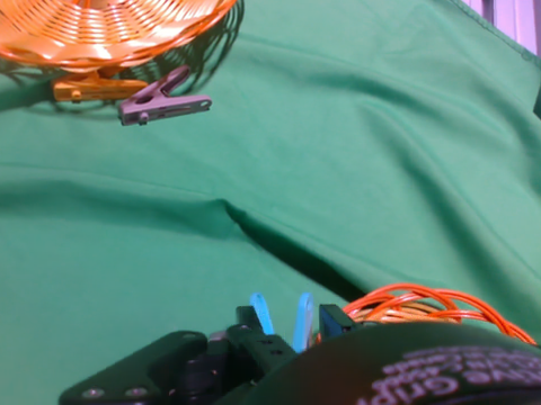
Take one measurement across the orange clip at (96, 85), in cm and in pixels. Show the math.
Physical size ≈ 5.5 cm
Endpoints: (52, 88), (147, 83)
Size in the image = √((147 - 52)² + (88 - 83)²) = 95 px
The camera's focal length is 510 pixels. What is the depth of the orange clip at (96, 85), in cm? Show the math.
Distance from the camera = focal length × physical size / size in the image = 510 × 5.5 / 95 = 29.5 cm
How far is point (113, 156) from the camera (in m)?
0.297
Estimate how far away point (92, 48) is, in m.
0.300
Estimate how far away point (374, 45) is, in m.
0.362
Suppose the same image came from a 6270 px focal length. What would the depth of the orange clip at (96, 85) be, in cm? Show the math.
Distance from the camera = focal length × physical size / size in the image = 6270 × 5.5 / 95 = 363.0 cm
